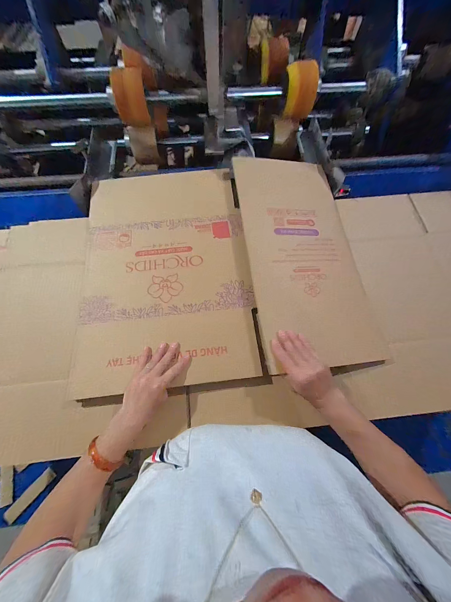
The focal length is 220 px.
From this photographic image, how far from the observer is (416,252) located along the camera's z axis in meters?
0.58

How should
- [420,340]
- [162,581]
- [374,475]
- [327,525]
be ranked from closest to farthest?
[162,581] < [327,525] < [374,475] < [420,340]

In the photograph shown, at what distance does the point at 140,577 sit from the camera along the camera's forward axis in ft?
0.56

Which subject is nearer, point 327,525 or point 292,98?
point 327,525

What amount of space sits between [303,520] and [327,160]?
2.397 feet

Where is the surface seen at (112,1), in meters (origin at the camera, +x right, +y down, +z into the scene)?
(-0.211, -0.558, 0.409)

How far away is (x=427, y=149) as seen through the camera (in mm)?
847

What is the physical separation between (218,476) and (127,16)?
0.78 m

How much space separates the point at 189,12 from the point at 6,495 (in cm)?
137.7

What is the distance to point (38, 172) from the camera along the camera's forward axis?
0.81m

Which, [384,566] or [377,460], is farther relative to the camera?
[377,460]

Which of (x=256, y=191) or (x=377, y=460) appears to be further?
(x=256, y=191)

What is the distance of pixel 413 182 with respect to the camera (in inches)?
27.49

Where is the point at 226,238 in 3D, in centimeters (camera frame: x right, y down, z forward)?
(0.1, -15.1, 53.0)

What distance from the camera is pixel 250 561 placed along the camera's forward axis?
17.6 centimetres

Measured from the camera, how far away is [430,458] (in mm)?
689

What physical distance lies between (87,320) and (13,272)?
0.956ft

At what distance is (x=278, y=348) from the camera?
15.72 inches

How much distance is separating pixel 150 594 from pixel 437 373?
846 millimetres

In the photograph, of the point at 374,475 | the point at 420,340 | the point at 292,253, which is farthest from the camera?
the point at 420,340

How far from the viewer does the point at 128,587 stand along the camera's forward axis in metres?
0.17

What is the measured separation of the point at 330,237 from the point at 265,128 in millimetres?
504

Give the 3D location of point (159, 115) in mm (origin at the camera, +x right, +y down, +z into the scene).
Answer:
(-198, -560, 662)
